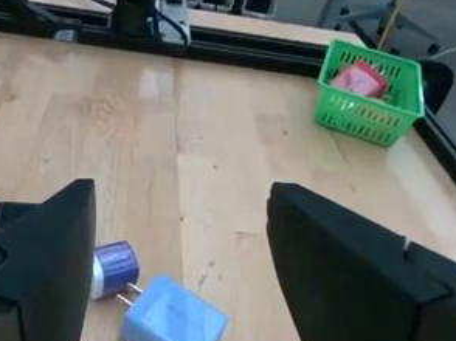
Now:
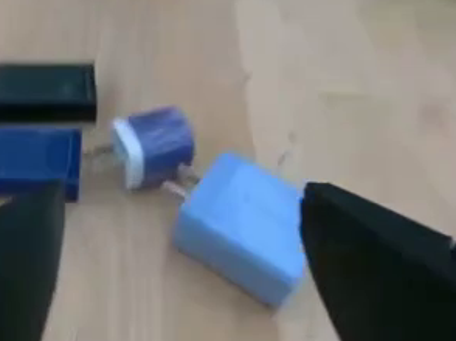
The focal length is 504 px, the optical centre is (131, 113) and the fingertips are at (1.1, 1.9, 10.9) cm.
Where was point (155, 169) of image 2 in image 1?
[111, 285]
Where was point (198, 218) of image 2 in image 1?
[138, 320]
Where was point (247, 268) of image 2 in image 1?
out of view
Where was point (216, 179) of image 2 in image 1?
[153, 293]
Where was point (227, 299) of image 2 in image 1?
out of view
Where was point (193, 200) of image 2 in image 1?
[135, 308]
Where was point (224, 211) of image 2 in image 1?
[156, 316]
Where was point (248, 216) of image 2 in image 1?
[173, 320]
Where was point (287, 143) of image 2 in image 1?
[207, 269]
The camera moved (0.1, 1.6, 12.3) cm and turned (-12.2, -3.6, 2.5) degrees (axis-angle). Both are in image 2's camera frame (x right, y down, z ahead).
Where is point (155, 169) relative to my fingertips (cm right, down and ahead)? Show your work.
Match in image 1: (111, 285)
Lens distortion: small
With the camera's turn undone = (111, 285) rotated by (12.2, 3.6, -2.5) degrees = (148, 172)
Shift in x = 148 - 155 = -7 px, too small to triangulate
Estimated depth: about 23.7 cm
Right of the camera = (x - centre x) * depth / focal length = (155 - 131) * 23.7 / 504 = 1.1 cm
Down from the camera = (y - centre y) * depth / focal length = (169 - 113) * 23.7 / 504 = 2.6 cm
From the fingertips = (right, down, depth) - fingertips = (1.1, 2.6, 23.7) - (1.1, 1.9, 10.9) = (0.0, 0.7, 12.8) cm
Between the fingers? no
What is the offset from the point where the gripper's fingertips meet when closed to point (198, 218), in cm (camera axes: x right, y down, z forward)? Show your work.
Match in image 1: (138, 320)
Lens distortion: small
With the camera's turn undone = (138, 320) rotated by (12.2, 3.6, -2.5) degrees = (175, 202)
Shift in x = 175 - 198 = -23 px
Pixels from centre = 175 - 131 = 44 px
Depth = (focal length * move right - pixels from centre * move ahead) / shift = (504 * 0.1 - 44 * 12.3) / (-23) = (50.4 - 541.2) / (-23) = -490.8 / (-23) = 21.3 cm
Right of the camera = (x - centre x) * depth / focal length = (198 - 131) * 21.3 / 504 = 2.8 cm
Down from the camera = (y - centre y) * depth / focal length = (218 - 113) * 21.3 / 504 = 4.4 cm
From the fingertips = (right, down, depth) - fingertips = (2.8, 4.4, 21.3) - (1.1, 1.9, 10.9) = (1.7, 2.5, 10.4) cm
Between the fingers? no
